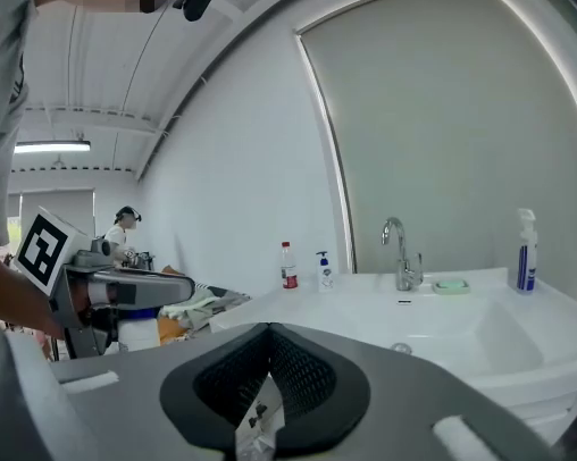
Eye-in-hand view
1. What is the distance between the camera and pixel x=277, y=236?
Approx. 92.4 cm
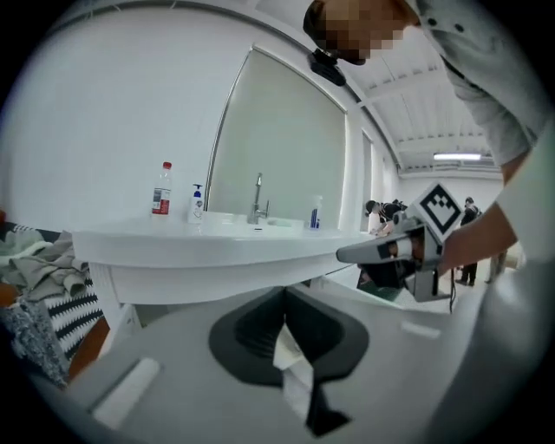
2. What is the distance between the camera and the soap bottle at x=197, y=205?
Approx. 49.9 cm
